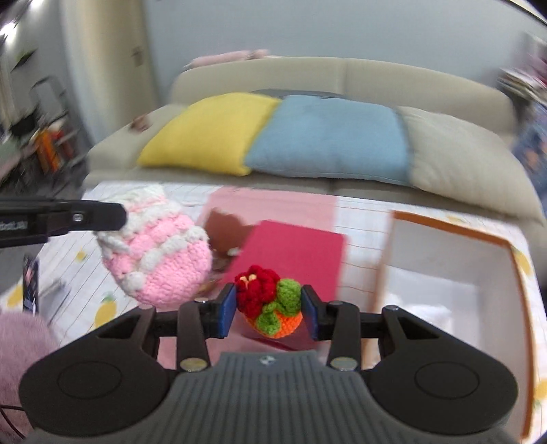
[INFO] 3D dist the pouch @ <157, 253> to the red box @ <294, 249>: 17.0 centimeters.
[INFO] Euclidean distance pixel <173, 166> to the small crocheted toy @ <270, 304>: 77.2 centimeters.
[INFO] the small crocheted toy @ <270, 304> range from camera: 13.3 centimeters.
